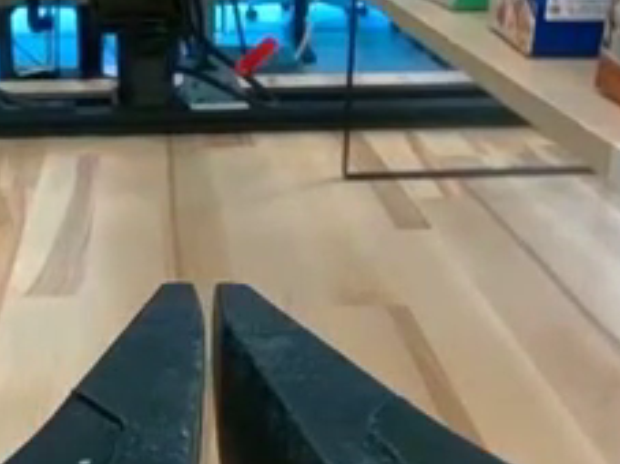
The camera depth at point (99, 326) is 46 centimetres.
Point (206, 225) appears at a camera distance of 58 centimetres.
Point (277, 375) lies at roughly 8 centimetres from the camera.
Relative to the camera, point (198, 334) sits at a depth of 9 centimetres.
distance from point (99, 326) to point (94, 388) is roughly 40 centimetres
The depth of point (566, 184) is 68 centimetres.
Measured in 3D, the distance from point (566, 184) to point (206, 225) is 27 centimetres.
The z-distance from the camera to point (400, 162) is 71 centimetres.
